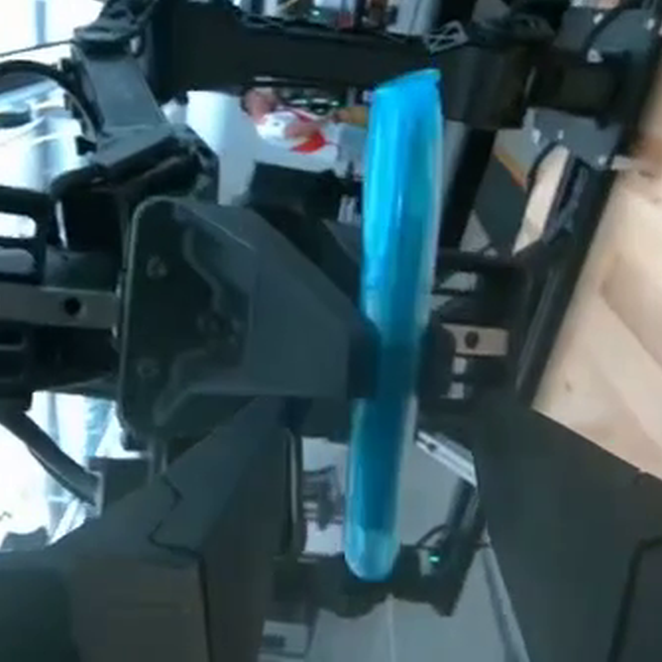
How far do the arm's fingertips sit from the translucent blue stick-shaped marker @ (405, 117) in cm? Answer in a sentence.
The gap is 4.9 cm.
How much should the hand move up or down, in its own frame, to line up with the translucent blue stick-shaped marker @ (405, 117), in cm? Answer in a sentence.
Move 4.9 cm up.
